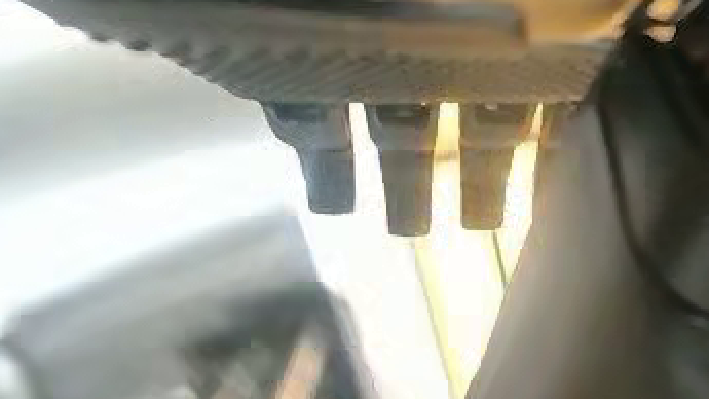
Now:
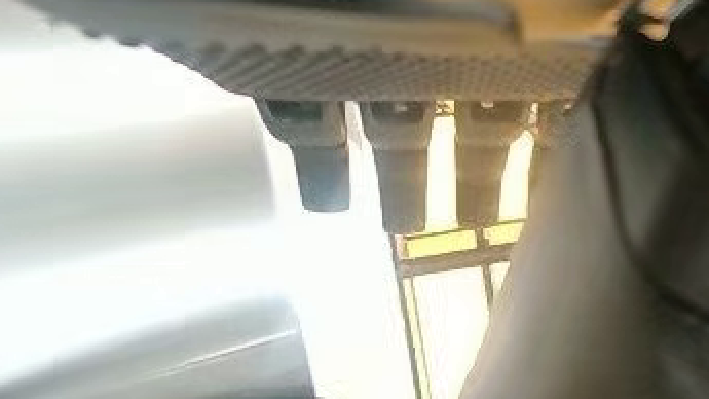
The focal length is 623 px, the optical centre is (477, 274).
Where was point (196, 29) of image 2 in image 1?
on the gripper
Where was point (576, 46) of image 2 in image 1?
on the gripper
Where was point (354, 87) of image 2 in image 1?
on the gripper
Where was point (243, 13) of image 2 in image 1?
on the gripper
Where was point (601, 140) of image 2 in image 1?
on the gripper
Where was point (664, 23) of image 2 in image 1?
on the gripper
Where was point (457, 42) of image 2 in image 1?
on the gripper
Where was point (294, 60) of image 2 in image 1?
on the gripper
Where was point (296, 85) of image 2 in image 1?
on the gripper
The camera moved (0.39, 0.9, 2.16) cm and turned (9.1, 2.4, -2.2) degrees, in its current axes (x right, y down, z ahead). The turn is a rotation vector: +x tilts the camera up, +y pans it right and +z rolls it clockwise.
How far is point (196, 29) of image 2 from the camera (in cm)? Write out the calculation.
Match in image 1: it moves with the camera, so can't triangulate
Depth ≈ 6.5 cm
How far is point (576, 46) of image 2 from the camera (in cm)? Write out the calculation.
Match in image 1: it moves with the camera, so can't triangulate
Depth ≈ 6.3 cm
